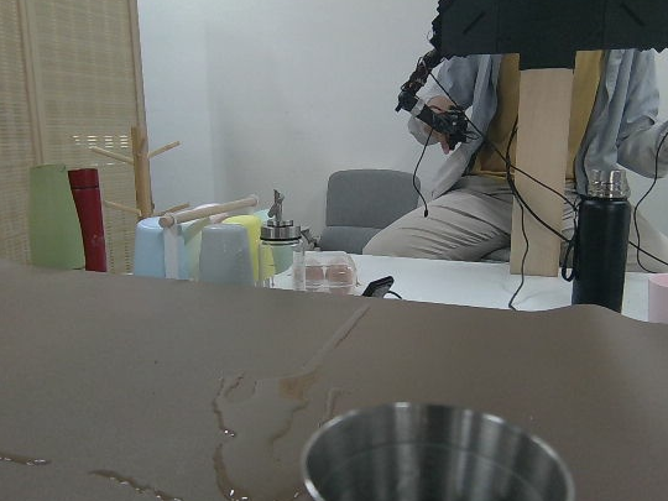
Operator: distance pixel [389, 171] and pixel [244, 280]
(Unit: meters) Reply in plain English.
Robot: Pixel [389, 171] and pixel [244, 280] are 1.75 m apart.
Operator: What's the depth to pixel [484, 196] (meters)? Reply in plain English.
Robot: Judging by eye, pixel [484, 196] is 1.52 m from the camera.
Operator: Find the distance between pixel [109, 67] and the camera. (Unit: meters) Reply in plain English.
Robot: The camera is separated from pixel [109, 67] by 1.80 m.
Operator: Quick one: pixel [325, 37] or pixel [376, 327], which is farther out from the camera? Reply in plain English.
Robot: Of pixel [376, 327] and pixel [325, 37], the one sitting further away is pixel [325, 37].
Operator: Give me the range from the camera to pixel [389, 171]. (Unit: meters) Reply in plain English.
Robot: From the lens, pixel [389, 171] is about 2.41 m away.
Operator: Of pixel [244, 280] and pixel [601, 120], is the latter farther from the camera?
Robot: yes
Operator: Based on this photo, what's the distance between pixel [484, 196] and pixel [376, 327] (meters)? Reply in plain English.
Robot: The distance from pixel [484, 196] to pixel [376, 327] is 1.08 m.
